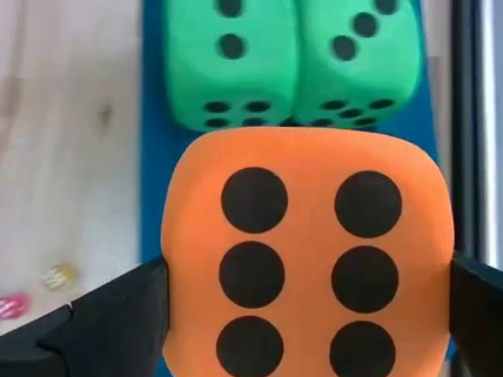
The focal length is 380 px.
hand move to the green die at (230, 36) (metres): 0.038 to the left, then 0.071 up, then 0.146 forward
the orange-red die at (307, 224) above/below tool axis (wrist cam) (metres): 0.017 up
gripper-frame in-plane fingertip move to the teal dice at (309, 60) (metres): 0.009 to the right, then 0.059 up
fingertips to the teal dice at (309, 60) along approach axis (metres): 0.152
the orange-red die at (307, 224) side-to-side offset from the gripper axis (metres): 0.003 to the left
